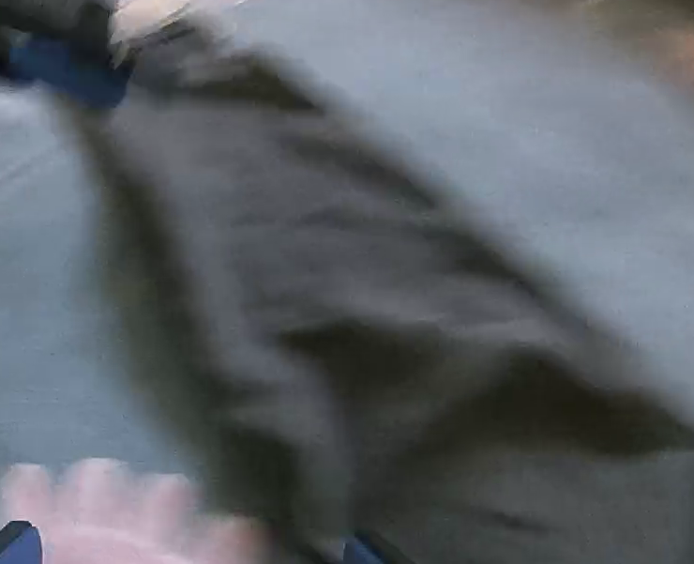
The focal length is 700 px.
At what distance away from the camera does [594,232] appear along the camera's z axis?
1.066 feet

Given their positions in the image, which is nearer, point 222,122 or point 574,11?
point 222,122

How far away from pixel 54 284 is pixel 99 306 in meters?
0.03

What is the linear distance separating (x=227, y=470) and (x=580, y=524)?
11.9cm

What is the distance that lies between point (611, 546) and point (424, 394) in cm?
8.5

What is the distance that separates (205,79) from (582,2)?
36.2cm

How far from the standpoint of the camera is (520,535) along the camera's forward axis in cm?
20.8

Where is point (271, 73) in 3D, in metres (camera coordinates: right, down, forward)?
(-0.042, -0.127, 0.409)

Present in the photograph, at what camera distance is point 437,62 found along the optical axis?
44.1 cm

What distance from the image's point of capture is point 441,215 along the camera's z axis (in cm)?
31.8

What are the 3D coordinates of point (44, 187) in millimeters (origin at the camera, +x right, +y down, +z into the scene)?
(-149, -51, 326)

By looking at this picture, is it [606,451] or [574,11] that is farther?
[574,11]

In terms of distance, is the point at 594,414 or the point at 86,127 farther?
the point at 86,127

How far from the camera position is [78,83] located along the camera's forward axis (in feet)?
0.78

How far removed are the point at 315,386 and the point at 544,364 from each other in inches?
3.47

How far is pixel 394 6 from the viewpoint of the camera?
51.1 centimetres

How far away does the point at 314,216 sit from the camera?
31.3cm

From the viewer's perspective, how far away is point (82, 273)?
282 mm

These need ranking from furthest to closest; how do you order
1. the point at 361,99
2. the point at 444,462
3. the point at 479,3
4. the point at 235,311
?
the point at 479,3
the point at 361,99
the point at 235,311
the point at 444,462

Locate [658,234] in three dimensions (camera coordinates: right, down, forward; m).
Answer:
(0.159, -0.028, 0.329)

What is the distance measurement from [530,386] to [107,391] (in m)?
0.15

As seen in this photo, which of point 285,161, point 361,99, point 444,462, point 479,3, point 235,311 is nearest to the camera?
point 444,462

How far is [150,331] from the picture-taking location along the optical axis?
262 millimetres
